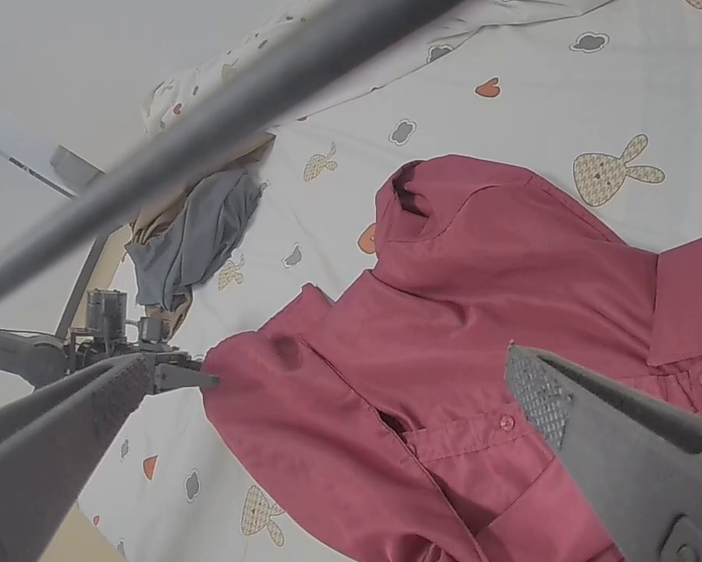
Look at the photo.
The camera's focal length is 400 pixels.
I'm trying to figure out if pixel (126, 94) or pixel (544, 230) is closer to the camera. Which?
Pixel (544, 230)
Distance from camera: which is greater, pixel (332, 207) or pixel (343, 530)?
Pixel (332, 207)
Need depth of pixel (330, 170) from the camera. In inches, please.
~25.3 inches
